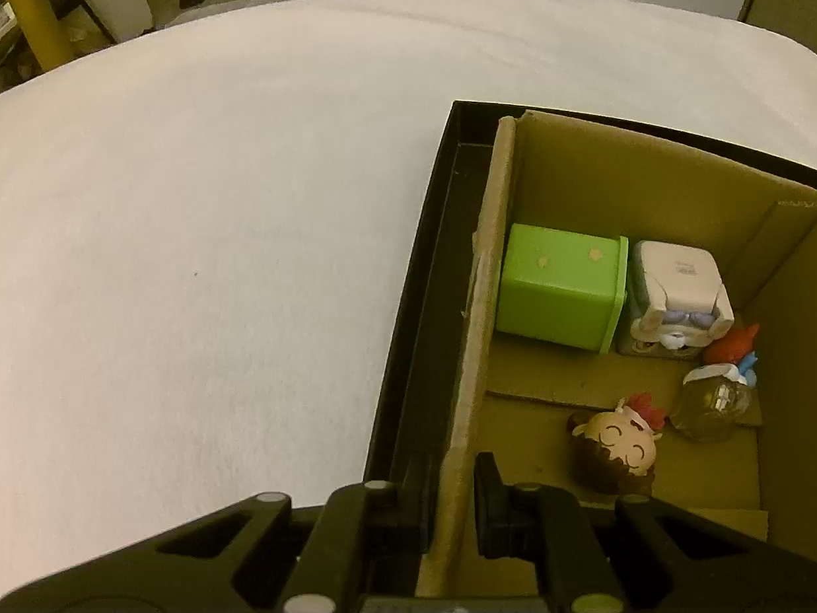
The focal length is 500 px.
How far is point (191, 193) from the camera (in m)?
0.297
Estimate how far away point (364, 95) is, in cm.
33.9
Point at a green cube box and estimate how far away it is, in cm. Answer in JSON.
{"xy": [561, 290], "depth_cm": 18.3}
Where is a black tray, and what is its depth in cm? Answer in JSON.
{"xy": [440, 240], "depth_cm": 27.0}
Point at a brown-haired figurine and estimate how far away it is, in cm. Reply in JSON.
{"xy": [613, 442], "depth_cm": 18.1}
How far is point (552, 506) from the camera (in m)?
0.091
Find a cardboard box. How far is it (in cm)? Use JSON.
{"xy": [815, 475], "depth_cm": 15.6}
